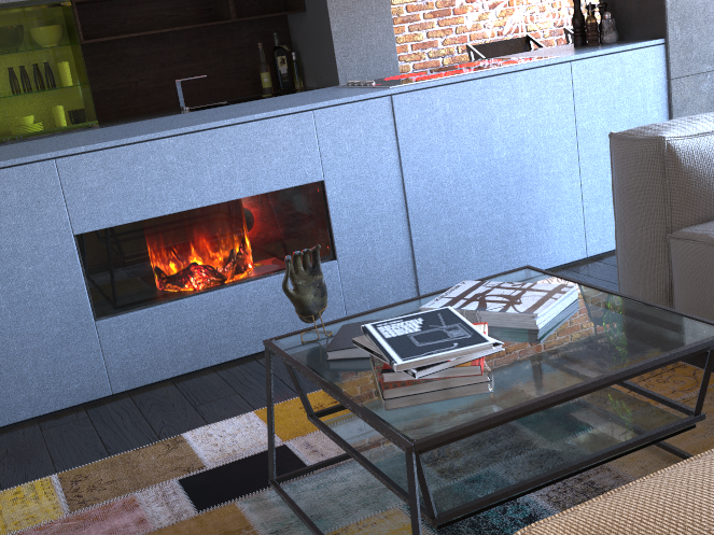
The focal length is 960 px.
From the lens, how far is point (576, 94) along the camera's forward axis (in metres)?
3.80

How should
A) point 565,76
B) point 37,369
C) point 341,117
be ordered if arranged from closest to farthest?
1. point 37,369
2. point 341,117
3. point 565,76

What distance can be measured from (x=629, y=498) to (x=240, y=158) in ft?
7.10

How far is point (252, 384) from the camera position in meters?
3.17

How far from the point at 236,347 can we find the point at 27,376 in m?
0.70

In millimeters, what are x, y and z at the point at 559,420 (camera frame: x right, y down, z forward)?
(451, 341, 2101)

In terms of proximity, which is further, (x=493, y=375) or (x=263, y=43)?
(x=263, y=43)

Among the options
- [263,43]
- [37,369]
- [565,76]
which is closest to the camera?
[37,369]

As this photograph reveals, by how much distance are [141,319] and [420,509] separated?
1716 mm

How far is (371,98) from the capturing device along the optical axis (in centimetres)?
345

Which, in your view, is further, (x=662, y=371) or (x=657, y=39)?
(x=657, y=39)

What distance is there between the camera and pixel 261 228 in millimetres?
3377

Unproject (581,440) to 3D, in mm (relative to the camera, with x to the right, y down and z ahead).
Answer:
(473, 366, 1990)

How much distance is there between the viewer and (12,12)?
17.6 ft

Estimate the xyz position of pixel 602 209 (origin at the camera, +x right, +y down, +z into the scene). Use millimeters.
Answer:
(1024, -242, 3956)

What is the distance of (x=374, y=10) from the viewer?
585 centimetres

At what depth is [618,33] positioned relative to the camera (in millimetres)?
4191

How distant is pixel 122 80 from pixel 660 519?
528 centimetres

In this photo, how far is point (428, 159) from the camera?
11.7 feet

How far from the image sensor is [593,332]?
6.58ft

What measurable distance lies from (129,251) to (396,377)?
65.4 inches

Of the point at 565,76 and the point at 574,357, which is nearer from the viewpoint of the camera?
the point at 574,357

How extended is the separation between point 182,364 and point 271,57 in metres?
3.39
